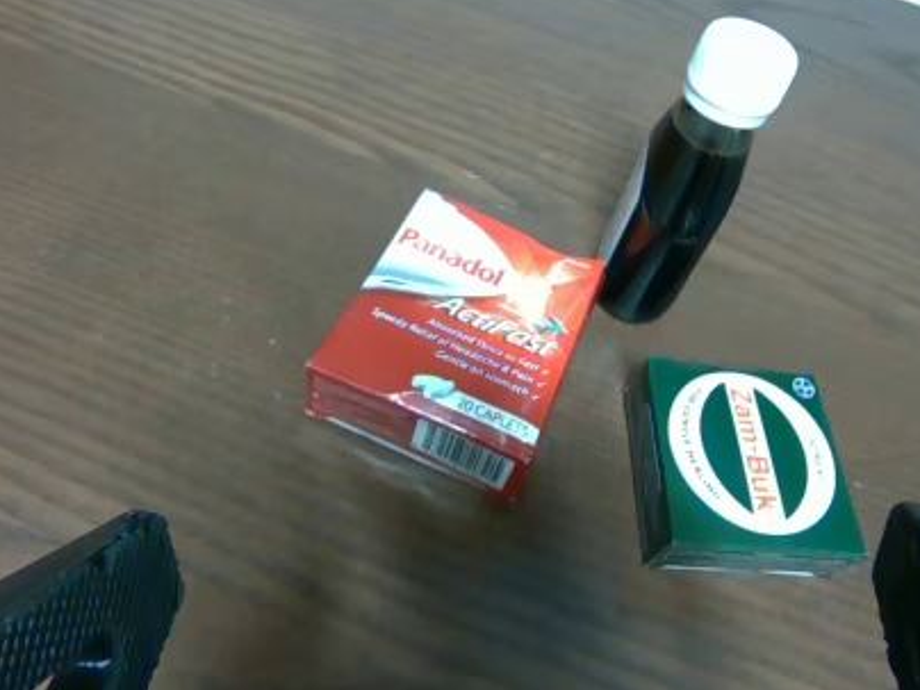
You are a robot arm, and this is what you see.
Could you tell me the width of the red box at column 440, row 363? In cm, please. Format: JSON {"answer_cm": 6.9}
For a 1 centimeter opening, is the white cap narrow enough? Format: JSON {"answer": false}
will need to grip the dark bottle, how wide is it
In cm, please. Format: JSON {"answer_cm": 3.3}
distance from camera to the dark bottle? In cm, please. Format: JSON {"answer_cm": 24.1}
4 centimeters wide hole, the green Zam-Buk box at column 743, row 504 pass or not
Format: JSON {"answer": false}
